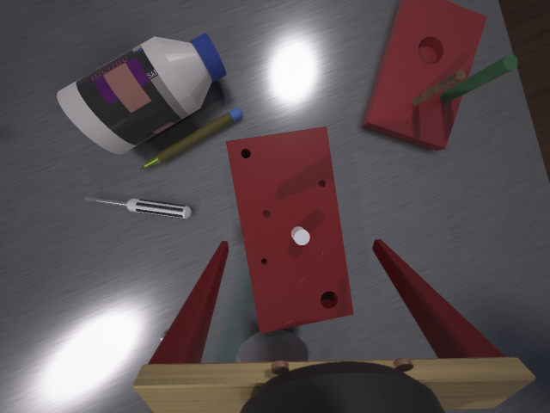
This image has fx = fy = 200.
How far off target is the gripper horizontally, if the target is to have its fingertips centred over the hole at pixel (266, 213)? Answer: Roughly 2.7 cm.
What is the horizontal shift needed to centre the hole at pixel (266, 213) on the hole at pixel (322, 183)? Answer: Roughly 5.3 cm.
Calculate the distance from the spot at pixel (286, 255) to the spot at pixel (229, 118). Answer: Roughly 13.3 cm.
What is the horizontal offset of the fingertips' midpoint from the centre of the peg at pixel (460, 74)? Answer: Roughly 17.2 cm.
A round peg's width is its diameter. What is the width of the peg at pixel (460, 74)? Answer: Roughly 0.7 cm.
